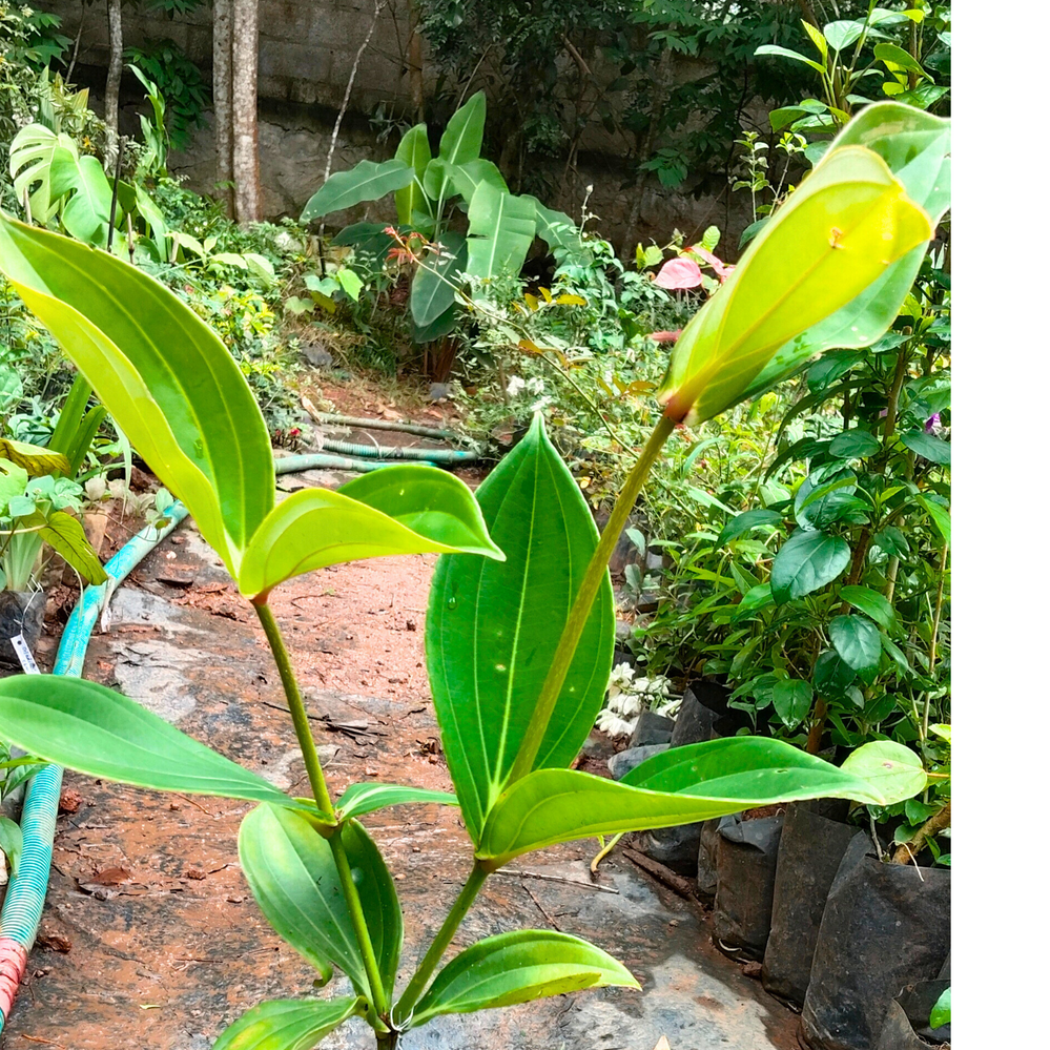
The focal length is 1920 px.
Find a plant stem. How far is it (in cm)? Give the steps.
Location: (324, 803)
Endpoints: (261, 598), (384, 1021)
Size in the image = √((384 − 261)² + (1021 − 598)²) = 441 px
Physical size ≈ 21.4 cm
Distance from the camera = focal length × physical size ÷ size in the image = 1920 × 21.4 ÷ 441 = 93.2 cm
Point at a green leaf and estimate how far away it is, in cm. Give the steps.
Location: (514, 629)
Endpoints: (476, 840), (539, 417)
Size in the image = √((539 − 476)² + (840 − 417)²) = 428 px
Physical size ≈ 21.6 cm
Distance from the camera = focal length × physical size ÷ size in the image = 1920 × 21.6 ÷ 428 = 96.9 cm
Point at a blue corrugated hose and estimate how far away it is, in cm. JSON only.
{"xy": [32, 857], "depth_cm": 176.6}
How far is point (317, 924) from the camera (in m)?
1.025
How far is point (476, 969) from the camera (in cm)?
101.0
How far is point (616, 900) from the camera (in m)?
2.014
